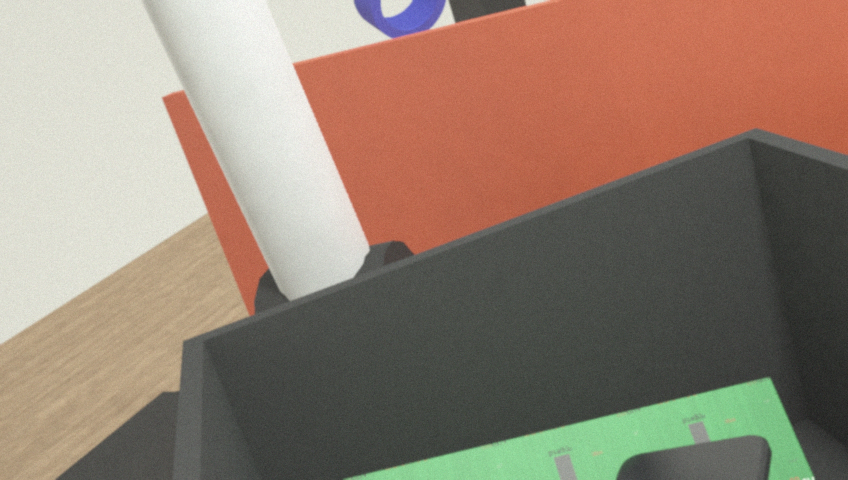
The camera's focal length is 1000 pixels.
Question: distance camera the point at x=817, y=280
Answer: 63.4 cm

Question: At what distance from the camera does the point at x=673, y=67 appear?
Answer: 90.1 cm

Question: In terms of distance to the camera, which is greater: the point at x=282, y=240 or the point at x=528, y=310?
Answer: the point at x=282, y=240

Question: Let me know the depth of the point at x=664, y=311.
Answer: 67.7 cm

